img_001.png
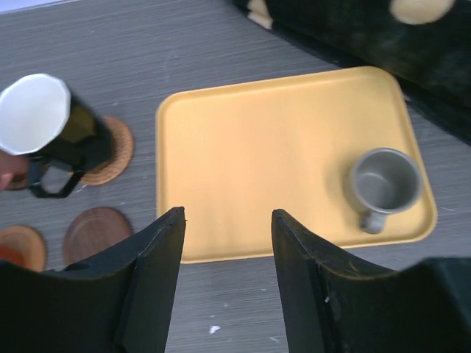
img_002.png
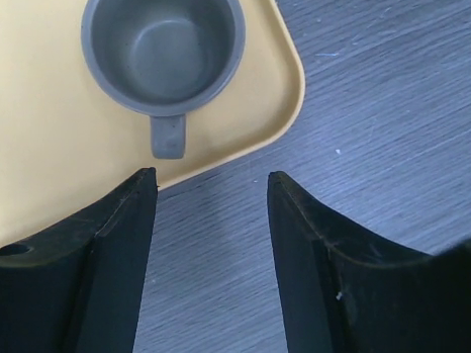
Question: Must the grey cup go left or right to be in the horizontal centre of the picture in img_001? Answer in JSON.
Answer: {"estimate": "left"}

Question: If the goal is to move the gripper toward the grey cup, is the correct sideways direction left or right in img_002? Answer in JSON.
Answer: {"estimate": "left"}

